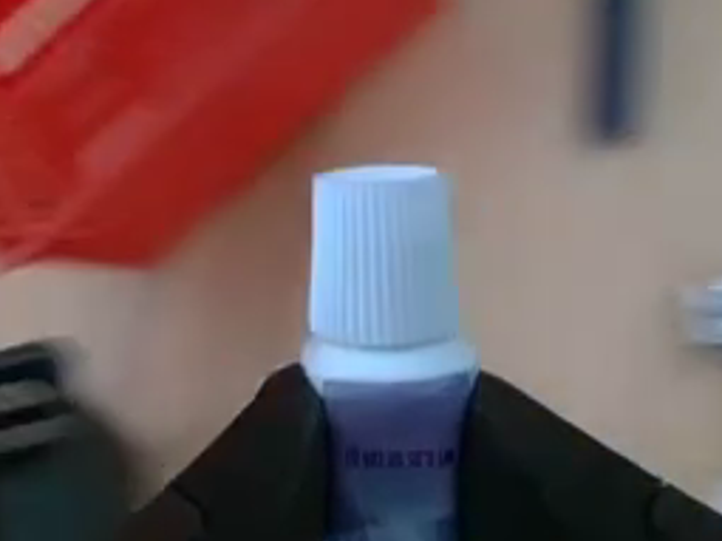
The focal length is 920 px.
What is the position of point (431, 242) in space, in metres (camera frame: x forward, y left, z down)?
(0.101, -0.007, -0.003)

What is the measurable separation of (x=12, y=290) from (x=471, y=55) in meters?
0.154

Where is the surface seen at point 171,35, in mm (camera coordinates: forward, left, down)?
(282, 60, -73)

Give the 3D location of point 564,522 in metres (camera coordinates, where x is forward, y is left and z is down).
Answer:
(0.071, -0.015, 0.019)

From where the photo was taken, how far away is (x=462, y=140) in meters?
0.245

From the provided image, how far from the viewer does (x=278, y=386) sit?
3.97 inches

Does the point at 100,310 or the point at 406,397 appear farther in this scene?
the point at 100,310

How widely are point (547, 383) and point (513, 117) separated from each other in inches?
2.77

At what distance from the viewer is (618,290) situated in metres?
0.222

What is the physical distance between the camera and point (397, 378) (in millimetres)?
96

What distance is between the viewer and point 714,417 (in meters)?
0.208

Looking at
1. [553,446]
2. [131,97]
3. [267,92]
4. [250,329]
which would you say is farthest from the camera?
[131,97]

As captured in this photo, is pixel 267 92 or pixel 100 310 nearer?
pixel 267 92

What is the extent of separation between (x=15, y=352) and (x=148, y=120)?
0.319ft

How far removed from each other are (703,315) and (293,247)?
0.344 feet

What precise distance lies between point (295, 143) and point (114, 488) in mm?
107

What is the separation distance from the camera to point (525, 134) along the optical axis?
24.0 cm

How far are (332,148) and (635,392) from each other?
0.103 meters

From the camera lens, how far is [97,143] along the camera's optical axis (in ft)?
0.912

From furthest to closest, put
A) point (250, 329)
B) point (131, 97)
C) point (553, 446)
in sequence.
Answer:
point (131, 97) → point (250, 329) → point (553, 446)

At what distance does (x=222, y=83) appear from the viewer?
0.209m

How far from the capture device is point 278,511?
0.072 metres

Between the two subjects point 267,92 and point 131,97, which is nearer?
point 267,92
